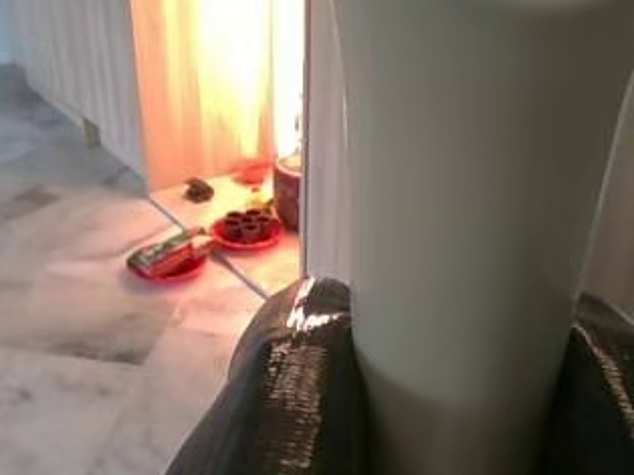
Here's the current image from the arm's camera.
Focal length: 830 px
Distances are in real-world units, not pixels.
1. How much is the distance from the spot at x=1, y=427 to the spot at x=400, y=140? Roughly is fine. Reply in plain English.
Close to 139cm.
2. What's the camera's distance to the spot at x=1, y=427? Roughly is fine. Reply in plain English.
Close to 133cm.
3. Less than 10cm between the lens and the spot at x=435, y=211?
Yes.
